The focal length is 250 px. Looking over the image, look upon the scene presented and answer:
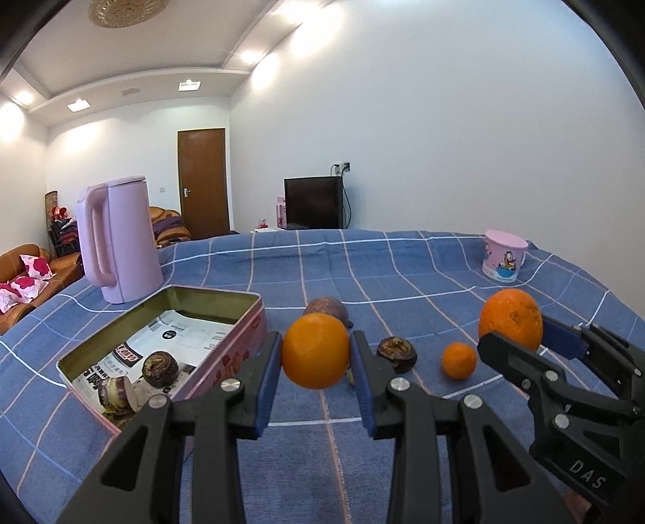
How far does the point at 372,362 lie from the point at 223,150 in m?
4.62

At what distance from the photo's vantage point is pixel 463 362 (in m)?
0.18

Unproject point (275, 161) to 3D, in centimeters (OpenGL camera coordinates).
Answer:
(-44.3, 127.8, -254.0)

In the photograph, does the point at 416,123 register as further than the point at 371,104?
No

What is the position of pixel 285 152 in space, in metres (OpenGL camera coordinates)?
(-0.312, 1.290, -2.347)

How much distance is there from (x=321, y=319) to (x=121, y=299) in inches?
15.73

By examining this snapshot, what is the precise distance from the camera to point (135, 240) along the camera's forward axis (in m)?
0.34

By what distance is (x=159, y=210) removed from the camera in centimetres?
315.8

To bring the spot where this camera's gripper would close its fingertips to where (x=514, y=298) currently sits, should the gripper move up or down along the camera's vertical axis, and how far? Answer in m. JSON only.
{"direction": "up", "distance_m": 0.023}

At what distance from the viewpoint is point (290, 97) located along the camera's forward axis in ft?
6.66

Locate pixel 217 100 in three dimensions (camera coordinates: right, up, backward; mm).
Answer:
(-1762, 3152, -3359)

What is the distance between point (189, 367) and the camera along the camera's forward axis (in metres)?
0.21

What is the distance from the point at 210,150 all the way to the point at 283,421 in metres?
4.54

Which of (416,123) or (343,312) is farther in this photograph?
(416,123)

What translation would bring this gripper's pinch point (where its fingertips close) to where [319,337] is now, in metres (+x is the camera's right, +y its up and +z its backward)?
(0.002, 0.006, 0.019)

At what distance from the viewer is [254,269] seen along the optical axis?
43.9 cm

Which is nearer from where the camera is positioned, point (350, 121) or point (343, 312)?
point (343, 312)

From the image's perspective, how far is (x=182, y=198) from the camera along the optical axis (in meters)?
3.60

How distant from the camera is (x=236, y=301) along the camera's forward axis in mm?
270

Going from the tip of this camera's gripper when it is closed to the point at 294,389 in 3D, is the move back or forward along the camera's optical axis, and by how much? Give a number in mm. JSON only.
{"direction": "forward", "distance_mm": 62}

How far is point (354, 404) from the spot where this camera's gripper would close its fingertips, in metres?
0.09

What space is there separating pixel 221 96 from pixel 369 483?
5.01 m

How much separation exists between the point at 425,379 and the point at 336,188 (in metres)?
1.60

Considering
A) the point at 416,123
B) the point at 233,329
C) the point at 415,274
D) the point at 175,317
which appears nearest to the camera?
the point at 233,329

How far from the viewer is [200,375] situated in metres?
0.15

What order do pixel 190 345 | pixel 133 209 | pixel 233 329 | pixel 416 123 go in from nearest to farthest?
pixel 233 329 → pixel 190 345 → pixel 133 209 → pixel 416 123

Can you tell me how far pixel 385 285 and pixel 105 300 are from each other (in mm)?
504
